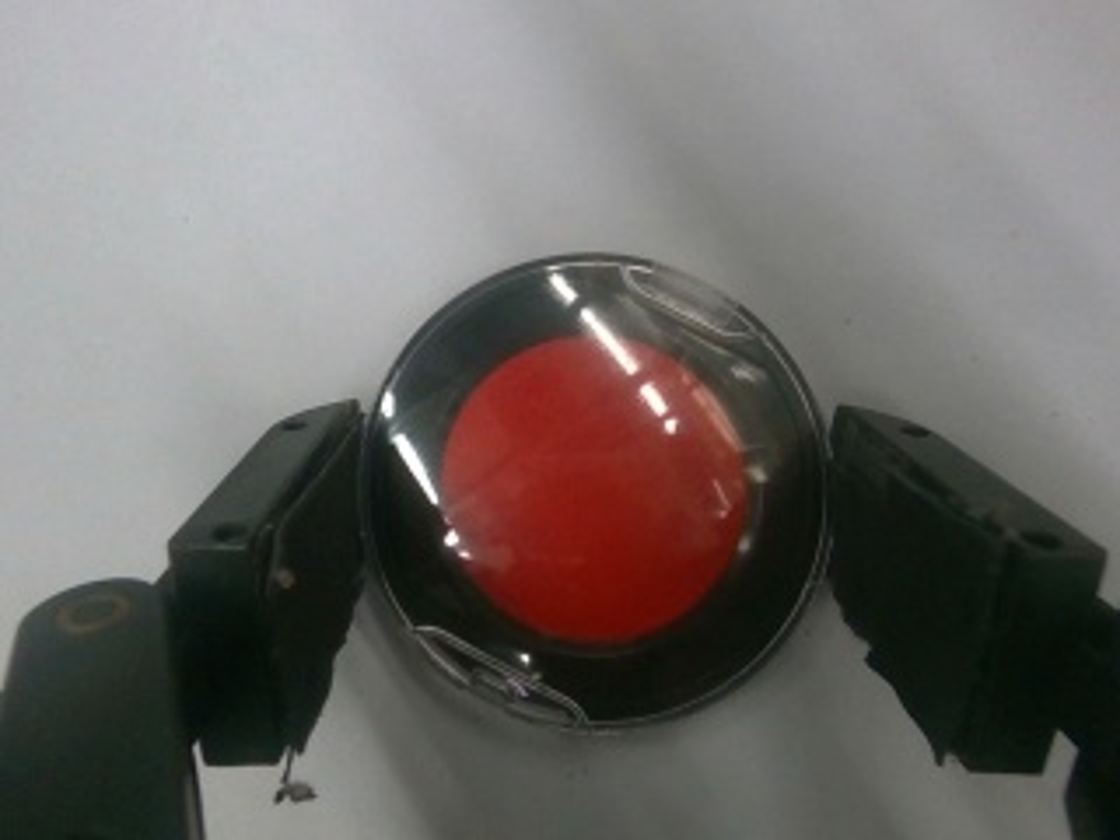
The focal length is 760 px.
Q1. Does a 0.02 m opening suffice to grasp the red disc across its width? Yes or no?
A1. no

